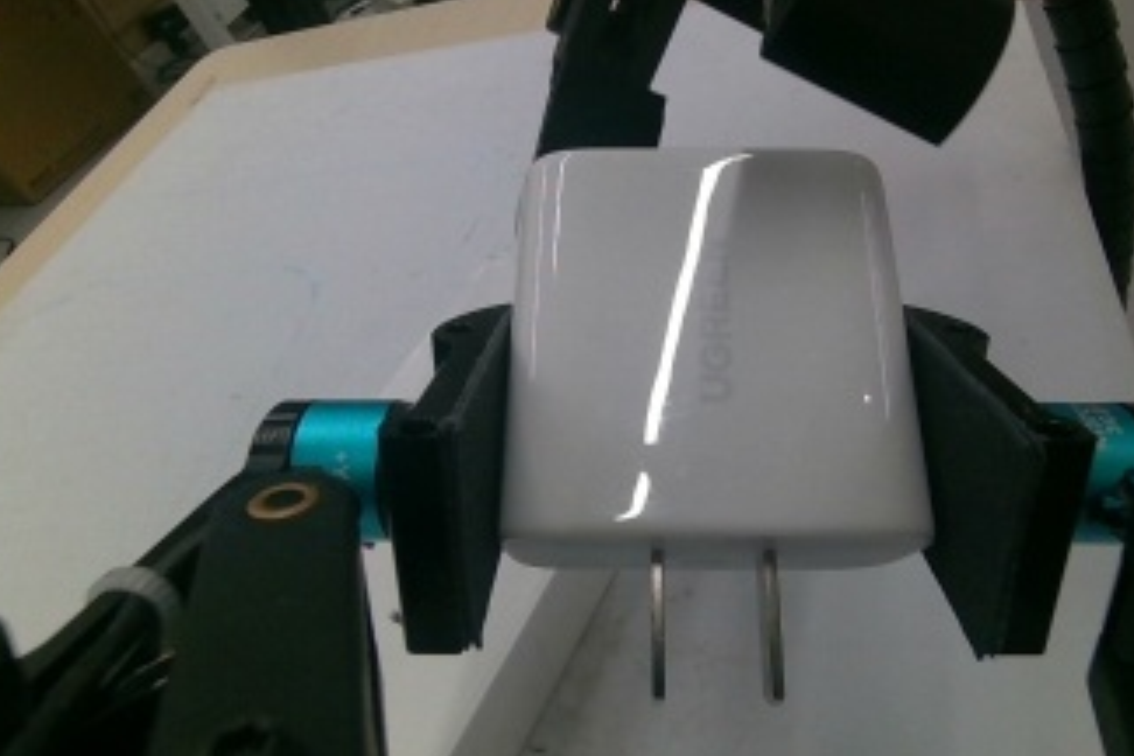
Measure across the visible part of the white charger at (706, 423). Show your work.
Actual size ≈ 4.2 cm
Edge pixels: (509, 423), (915, 423)
Size in the image = 915 - 509 = 406 px
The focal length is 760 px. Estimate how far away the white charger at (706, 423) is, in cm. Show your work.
Distance from the camera = focal length · actual size / size in the image = 760 · 4.2 / 406 = 7.9 cm
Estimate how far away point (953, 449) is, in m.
0.075
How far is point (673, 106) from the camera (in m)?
0.360
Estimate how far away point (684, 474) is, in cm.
7.5
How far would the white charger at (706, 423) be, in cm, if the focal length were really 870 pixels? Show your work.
Distance from the camera = focal length · actual size / size in the image = 870 · 4.2 / 406 = 9.0 cm
